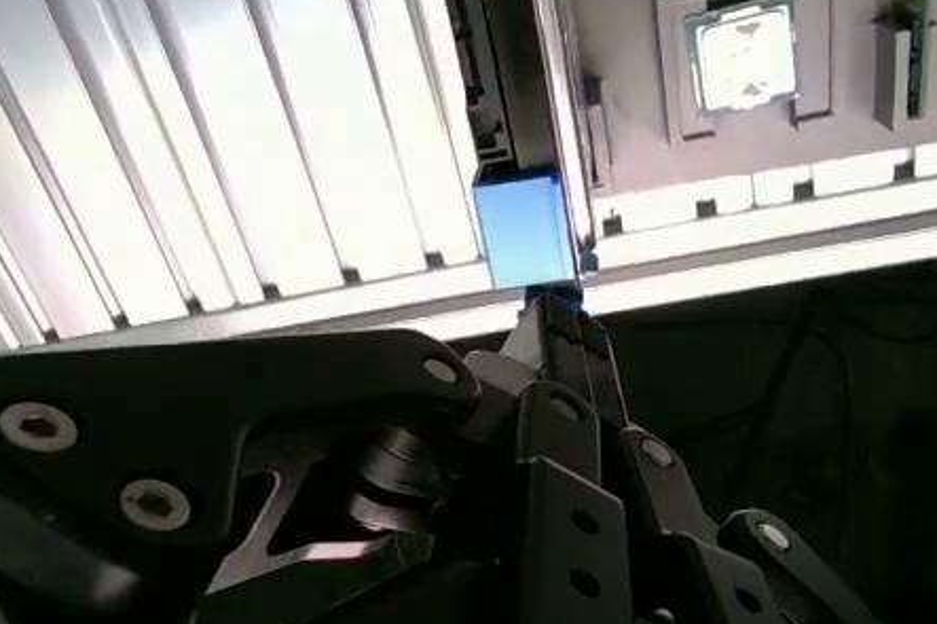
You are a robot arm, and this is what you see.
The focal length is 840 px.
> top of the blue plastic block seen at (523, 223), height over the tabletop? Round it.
Around 16 cm.
